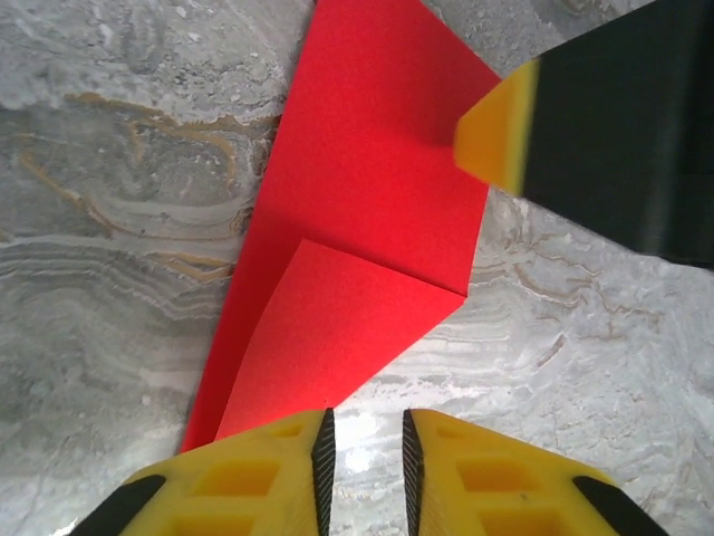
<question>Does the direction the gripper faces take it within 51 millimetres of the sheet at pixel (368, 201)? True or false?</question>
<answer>true</answer>
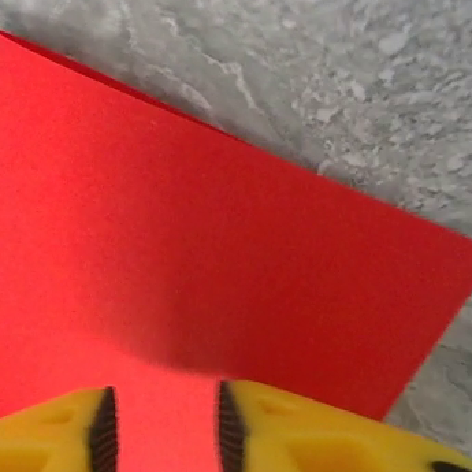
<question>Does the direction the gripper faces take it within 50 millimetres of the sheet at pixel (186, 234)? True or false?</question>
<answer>true</answer>
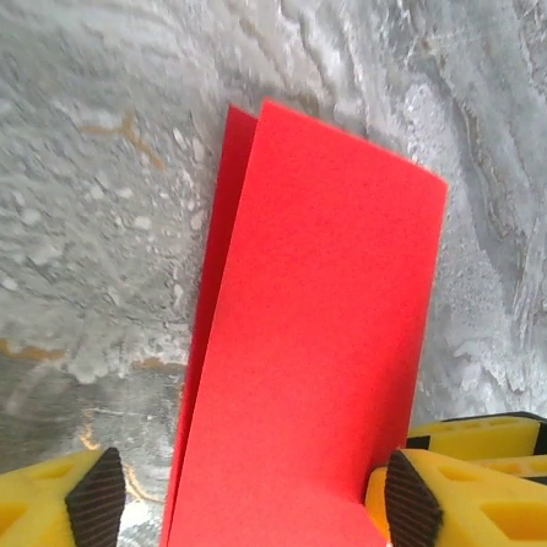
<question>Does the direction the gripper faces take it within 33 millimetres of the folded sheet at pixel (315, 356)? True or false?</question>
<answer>true</answer>
